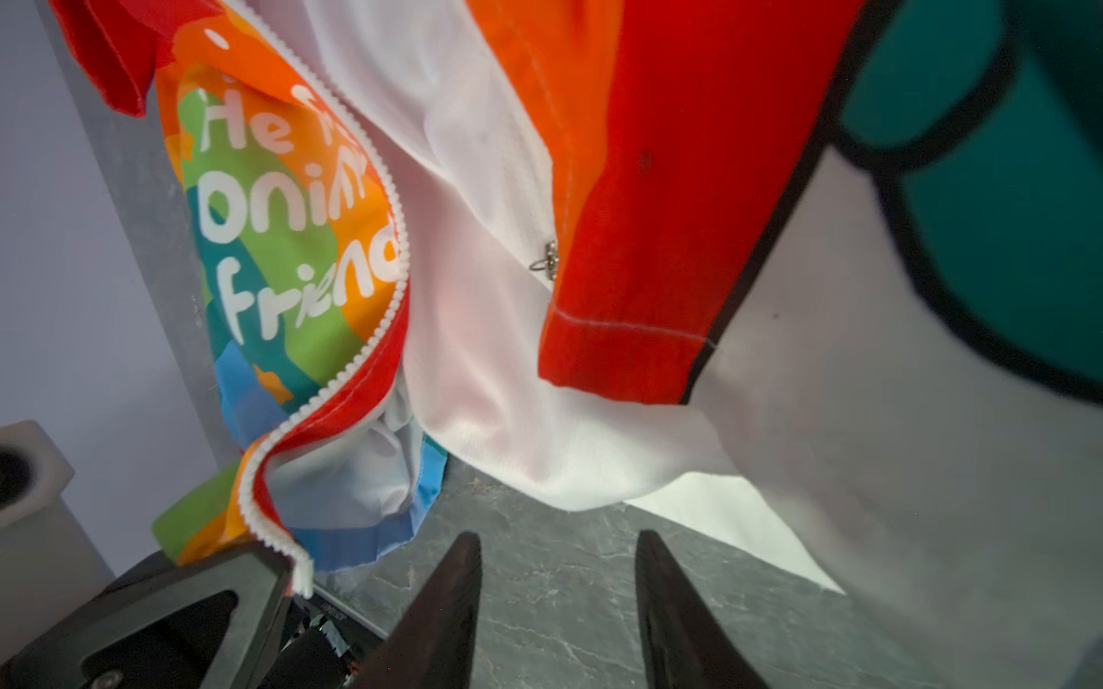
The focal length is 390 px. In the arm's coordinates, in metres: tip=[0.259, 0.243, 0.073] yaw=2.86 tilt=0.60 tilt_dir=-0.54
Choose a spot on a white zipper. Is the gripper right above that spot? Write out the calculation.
White zipper: at (266, 529)
Spot straight below the gripper: (608, 479)
Error right in the picture: about -0.100 m
Error up in the picture: about -0.025 m
Picture right, in the arm's axes = (cos(yaw), sin(yaw)) = (cos(2.86), sin(2.86)) = (-0.961, 0.278)
Picture up, in the arm's axes = (-sin(yaw), cos(yaw)) = (-0.278, -0.961)
Move = error right * picture right + error up * picture up = -0.100 * (-0.961, 0.278) + (-0.025) * (-0.278, -0.961) = (0.103, -0.004) m
New position = tip + move = (0.259, 0.243) + (0.103, -0.004) = (0.362, 0.239) m
Distance to move = sqrt(0.103^2 + (-0.004)^2) = 0.103 m
Lined up (within 0.02 m)? 0.103 >= 0.02, so no
